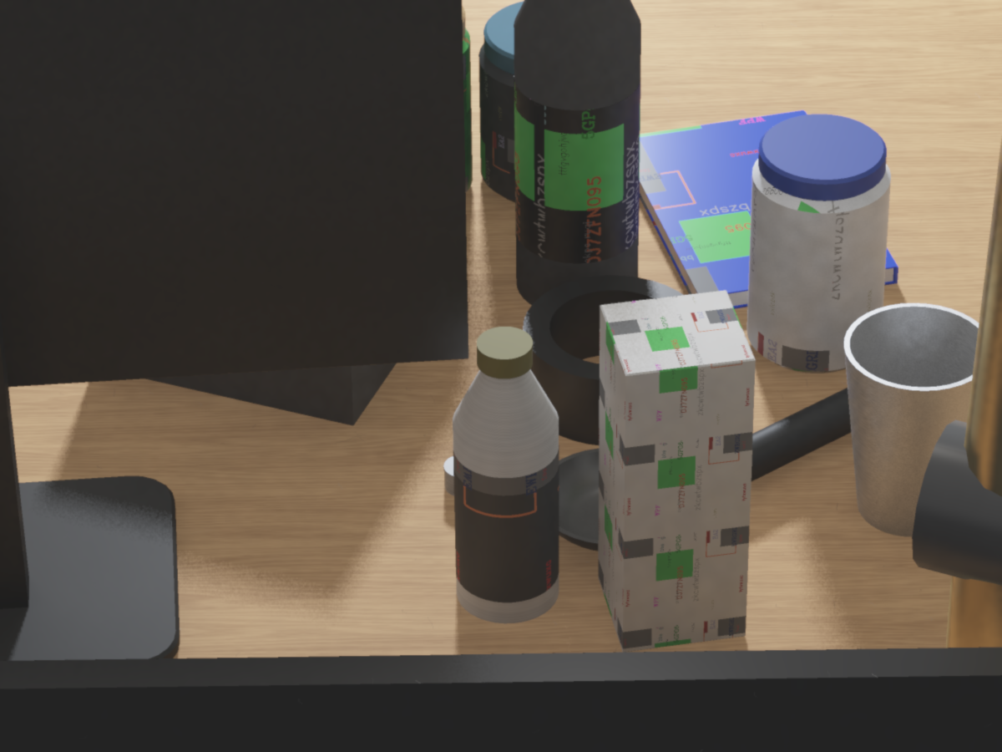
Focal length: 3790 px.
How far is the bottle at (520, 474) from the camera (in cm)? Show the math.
Physical size ~ 5.7 cm
Opposite edges: (454, 475), (558, 474)
Size in the image = sqrt((558 - 454)**2 + (475 - 474)**2) = 104 px
Distance = focal length * physical size / size in the image = 3790 * 5.7 / 104 = 207.7 cm
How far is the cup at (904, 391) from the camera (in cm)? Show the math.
Physical size ~ 13.1 cm
Opposite edges: (887, 532), (915, 303)
Size in the image = sqrt((915 - 887)**2 + (532 - 303)**2) = 231 px
Distance = focal length * physical size / size in the image = 3790 * 13.1 / 231 = 214.9 cm
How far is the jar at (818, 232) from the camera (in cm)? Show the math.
Physical size ~ 15.5 cm
Opposite edges: (810, 373), (825, 114)
Size in the image = sqrt((825 - 810)**2 + (373 - 114)**2) = 259 px
Distance = focal length * physical size / size in the image = 3790 * 15.5 / 259 = 226.8 cm
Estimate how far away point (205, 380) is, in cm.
226.8
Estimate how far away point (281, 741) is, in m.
1.764
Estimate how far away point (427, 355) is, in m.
2.055
